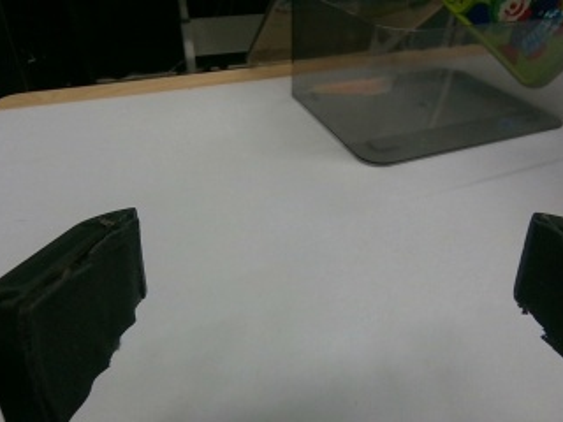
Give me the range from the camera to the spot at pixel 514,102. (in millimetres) It's about 299 millimetres away.
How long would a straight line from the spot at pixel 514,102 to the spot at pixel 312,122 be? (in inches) Roughly 6.6 inches in a straight line.
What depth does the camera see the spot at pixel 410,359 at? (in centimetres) It's about 16.9 centimetres away.
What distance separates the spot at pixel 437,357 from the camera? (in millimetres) 169 millimetres.
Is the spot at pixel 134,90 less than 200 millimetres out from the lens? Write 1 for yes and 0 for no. 0
